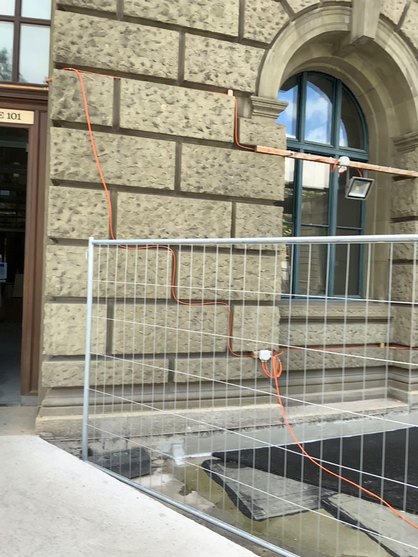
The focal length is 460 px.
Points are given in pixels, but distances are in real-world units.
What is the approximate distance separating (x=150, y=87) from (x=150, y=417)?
303 centimetres

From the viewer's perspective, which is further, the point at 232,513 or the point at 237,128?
the point at 237,128

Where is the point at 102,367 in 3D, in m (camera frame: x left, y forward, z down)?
(0.95, 4.12, 0.81)

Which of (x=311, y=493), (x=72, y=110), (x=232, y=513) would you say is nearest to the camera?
(x=232, y=513)

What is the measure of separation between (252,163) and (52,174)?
1.88m

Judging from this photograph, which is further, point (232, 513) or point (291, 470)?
point (291, 470)

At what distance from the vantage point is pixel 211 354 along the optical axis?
4457 millimetres

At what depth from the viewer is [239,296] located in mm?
4547

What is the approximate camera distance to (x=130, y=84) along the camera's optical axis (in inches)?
165

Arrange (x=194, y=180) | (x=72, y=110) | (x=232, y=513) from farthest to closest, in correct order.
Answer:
(x=194, y=180), (x=72, y=110), (x=232, y=513)

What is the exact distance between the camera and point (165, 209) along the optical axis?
432 centimetres

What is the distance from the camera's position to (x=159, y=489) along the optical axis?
3.65 meters

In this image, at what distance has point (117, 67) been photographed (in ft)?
13.6

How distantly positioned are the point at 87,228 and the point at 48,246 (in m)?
0.37

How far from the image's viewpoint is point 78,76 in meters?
4.05

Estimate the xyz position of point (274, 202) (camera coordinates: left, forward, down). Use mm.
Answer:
(-648, 4676, -750)

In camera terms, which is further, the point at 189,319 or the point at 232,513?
the point at 189,319

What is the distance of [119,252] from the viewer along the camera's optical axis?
4156 millimetres

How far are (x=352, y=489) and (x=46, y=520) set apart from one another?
7.77ft

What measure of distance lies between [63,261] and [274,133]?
95.4 inches

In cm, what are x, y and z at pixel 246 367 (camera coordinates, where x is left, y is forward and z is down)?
(-36, 461, 90)

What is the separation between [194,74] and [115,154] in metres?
1.09

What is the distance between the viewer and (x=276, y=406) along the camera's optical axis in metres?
4.64
